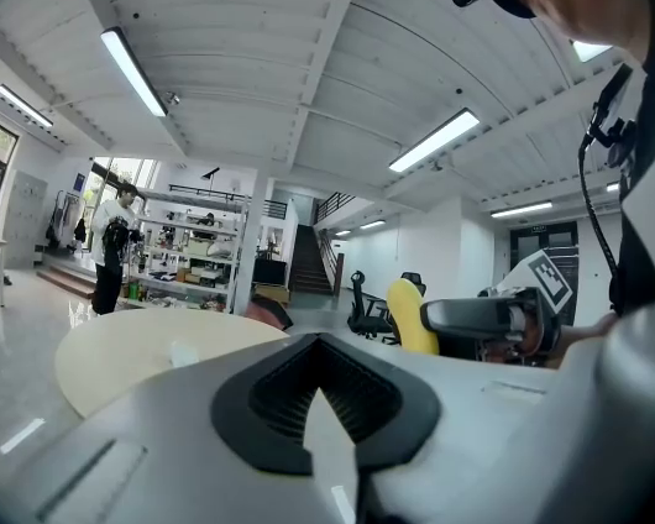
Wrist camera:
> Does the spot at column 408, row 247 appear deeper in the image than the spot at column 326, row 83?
yep
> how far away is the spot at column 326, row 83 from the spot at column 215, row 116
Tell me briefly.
Close to 153 centimetres.
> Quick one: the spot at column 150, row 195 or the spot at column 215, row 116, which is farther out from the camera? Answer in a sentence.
The spot at column 150, row 195 sits farther back.
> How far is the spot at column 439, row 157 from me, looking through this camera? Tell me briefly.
Approximately 221 centimetres.
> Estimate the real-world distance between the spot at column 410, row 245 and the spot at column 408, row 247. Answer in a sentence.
I get 9 centimetres.
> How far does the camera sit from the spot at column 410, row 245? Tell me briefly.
439 centimetres.
